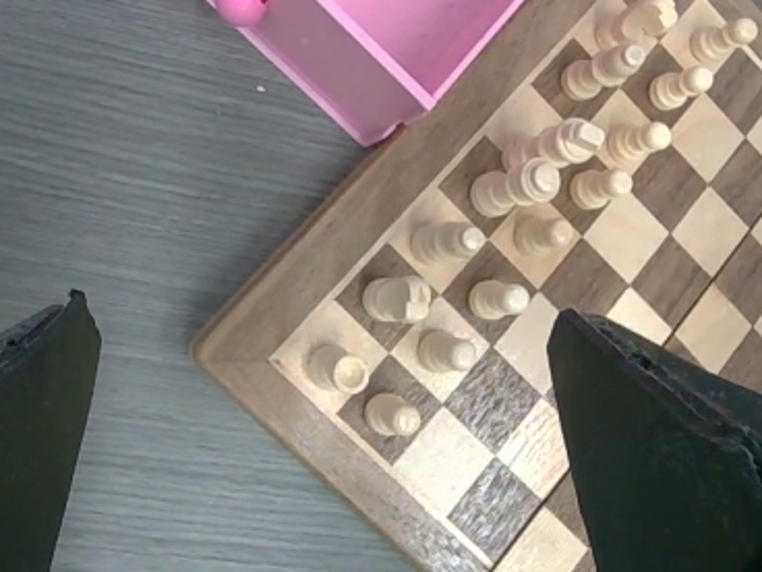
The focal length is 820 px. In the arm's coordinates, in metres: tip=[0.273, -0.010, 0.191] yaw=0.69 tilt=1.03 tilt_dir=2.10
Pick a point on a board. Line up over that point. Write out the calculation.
Board: pixel (754, 229)
Where the gripper would land: (222, 331)
Offset right in the image ≈ 0.234 m
Offset up in the image ≈ 0.044 m
Image right, in the arm's axes = (cos(yaw), sin(yaw)) = (cos(0.69), sin(0.69)) = (0.771, 0.637)
Image up, in the arm's axes = (-sin(yaw), cos(yaw)) = (-0.637, 0.771)
Move = offset right × image right + offset up × image up = 0.234 × (0.771, 0.637) + 0.044 × (-0.637, 0.771) = (0.152, 0.183) m
Goal = tip + move = (0.273, -0.010) + (0.152, 0.183) = (0.425, 0.173) m
Length of the move = √(0.152² + 0.183²) = 0.238 m
Lined up before moving (within 0.02 m)? 0.238 ≥ 0.02, so no
